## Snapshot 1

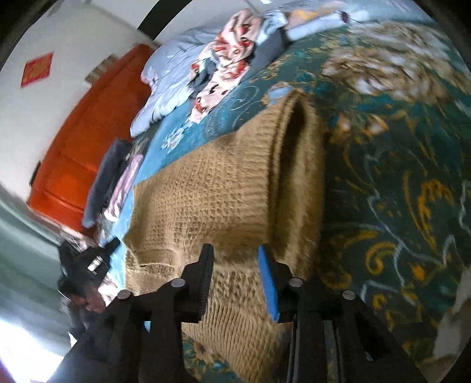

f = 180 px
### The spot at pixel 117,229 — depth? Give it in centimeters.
57.2

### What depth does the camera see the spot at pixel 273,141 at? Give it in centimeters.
15.8

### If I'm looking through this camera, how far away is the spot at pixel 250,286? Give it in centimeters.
14.2

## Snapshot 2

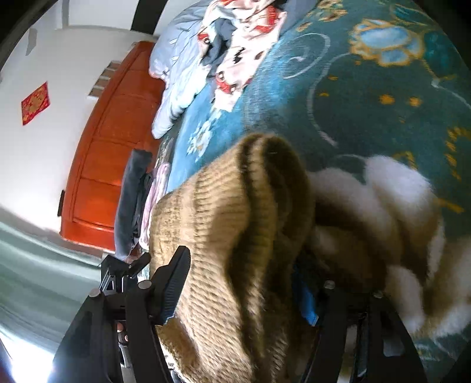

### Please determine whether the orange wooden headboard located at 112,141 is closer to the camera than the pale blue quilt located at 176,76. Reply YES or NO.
NO.

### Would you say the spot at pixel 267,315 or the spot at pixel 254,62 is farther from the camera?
spot at pixel 254,62

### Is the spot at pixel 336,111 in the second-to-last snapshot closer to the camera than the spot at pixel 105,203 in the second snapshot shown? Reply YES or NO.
YES.

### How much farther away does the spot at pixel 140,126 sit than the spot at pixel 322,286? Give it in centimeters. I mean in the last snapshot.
96.0

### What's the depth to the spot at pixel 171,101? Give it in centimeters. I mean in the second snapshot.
66.7

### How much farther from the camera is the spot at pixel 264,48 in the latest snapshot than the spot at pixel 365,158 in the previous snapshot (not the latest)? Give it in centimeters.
7.9

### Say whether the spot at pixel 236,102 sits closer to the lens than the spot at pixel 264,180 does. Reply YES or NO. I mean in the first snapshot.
NO.

